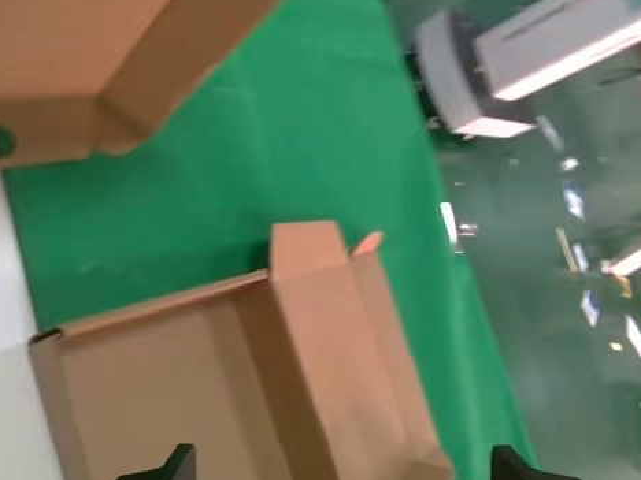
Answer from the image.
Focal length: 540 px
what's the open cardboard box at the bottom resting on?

a green surface

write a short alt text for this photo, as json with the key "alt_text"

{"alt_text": "an open cardboard box on a green surface, with part of another piece of cardboard at the top left"}

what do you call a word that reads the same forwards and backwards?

a palindrome

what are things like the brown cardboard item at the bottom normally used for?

they're normally used for packing, storing or shipping things.

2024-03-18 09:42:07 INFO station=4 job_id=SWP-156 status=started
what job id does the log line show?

the job id in the log line is SWP-156.

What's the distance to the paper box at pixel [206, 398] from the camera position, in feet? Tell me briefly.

The camera sees the paper box at pixel [206, 398] at a depth of 1.4 feet.

